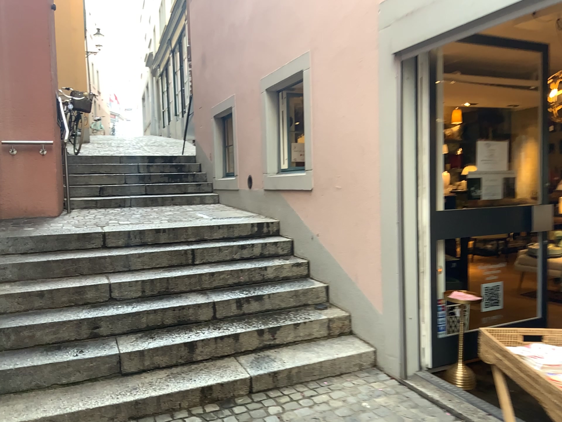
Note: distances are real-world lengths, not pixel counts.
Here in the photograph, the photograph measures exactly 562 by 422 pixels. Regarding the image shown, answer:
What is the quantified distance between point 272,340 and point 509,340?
1.89m

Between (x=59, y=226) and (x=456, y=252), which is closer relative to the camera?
(x=456, y=252)

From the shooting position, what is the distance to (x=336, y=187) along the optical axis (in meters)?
3.85

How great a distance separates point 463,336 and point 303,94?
99.4 inches

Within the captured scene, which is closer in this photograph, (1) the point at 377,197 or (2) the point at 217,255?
(1) the point at 377,197

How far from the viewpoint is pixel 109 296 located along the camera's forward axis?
3631mm

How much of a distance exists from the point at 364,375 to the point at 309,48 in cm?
275

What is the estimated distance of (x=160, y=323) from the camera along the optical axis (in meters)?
3.43

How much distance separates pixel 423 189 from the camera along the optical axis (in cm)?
319

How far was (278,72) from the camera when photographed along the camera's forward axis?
4.67m

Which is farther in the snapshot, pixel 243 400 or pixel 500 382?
pixel 243 400

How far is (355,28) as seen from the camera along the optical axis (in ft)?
11.4

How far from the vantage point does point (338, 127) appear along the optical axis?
12.4 feet

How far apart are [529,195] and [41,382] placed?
12.0 feet

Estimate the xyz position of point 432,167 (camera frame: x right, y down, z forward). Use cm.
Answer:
(108, -31, 324)

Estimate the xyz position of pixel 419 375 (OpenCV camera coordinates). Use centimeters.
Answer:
(97, 112, 317)

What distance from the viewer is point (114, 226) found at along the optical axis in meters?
4.43

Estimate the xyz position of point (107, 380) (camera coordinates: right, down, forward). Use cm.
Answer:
(-107, 107, 296)

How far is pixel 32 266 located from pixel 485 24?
3610 mm

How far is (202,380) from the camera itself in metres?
3.00

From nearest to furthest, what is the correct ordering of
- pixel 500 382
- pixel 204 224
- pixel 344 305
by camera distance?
pixel 500 382 < pixel 344 305 < pixel 204 224

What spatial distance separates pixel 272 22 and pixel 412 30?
241 cm

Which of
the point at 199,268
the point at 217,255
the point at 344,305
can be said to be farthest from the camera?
the point at 217,255
